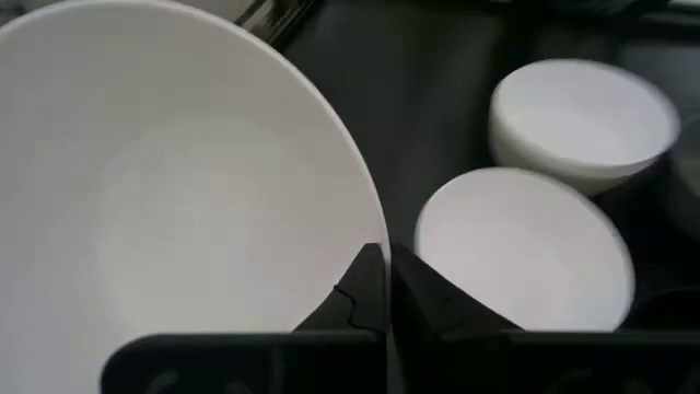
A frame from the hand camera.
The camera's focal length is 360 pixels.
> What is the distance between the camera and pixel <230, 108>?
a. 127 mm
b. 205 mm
a.
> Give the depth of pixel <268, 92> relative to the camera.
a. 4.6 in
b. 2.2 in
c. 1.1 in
a.
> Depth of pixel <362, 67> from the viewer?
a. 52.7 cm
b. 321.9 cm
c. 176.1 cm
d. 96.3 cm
a.
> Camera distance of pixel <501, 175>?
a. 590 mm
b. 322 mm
b.
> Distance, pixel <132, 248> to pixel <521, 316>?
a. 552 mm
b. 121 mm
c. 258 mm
c.
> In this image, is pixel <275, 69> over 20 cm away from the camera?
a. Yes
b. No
b.
